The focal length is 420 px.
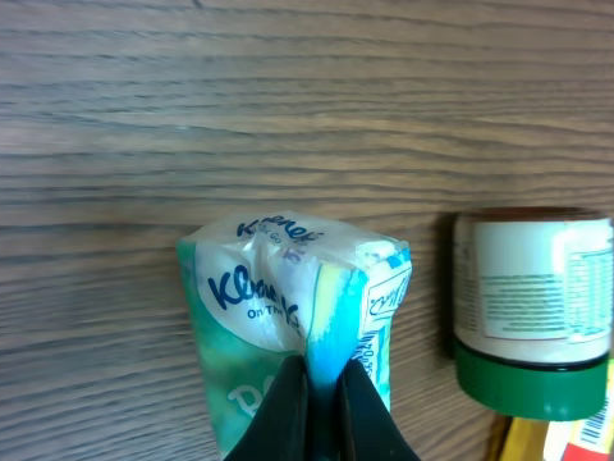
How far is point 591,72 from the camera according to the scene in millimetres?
251

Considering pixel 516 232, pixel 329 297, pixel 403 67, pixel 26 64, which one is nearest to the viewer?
pixel 329 297

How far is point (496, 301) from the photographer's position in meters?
0.167

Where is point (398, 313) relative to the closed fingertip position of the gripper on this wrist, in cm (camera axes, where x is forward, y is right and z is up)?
(10.5, 3.8, -0.6)

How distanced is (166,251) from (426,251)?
122 millimetres

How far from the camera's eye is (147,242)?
152 mm

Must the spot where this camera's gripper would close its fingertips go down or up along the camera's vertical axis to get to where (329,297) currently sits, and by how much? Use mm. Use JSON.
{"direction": "up", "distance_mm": 21}

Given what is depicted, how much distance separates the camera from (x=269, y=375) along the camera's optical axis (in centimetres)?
10.4

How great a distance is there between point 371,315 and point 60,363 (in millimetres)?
111

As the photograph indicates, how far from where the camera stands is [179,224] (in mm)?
156

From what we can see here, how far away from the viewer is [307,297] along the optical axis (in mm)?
88

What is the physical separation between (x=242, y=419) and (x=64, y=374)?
0.071 metres

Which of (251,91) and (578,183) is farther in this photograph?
(578,183)

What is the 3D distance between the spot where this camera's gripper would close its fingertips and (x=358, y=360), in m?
0.007

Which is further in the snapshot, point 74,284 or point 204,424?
point 204,424

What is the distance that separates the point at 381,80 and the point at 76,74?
0.121 meters

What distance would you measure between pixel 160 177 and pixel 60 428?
0.091 meters

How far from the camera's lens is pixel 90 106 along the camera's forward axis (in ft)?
0.465

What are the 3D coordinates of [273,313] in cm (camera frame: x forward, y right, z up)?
(10.0, -0.8, -2.0)

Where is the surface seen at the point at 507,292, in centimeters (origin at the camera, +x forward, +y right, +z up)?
(16.4, 8.2, -2.5)

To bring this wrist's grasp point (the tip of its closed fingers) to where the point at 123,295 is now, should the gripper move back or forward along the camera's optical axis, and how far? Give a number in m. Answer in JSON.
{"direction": "forward", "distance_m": 0.055}

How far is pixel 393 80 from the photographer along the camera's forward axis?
0.189m

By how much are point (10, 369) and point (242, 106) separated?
11.8 cm

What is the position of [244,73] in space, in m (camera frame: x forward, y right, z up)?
(0.161, -0.024, 0.061)

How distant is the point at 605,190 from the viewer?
0.265 meters

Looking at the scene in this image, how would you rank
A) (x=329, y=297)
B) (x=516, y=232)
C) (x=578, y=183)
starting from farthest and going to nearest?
(x=578, y=183)
(x=516, y=232)
(x=329, y=297)

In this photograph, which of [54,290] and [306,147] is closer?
[54,290]
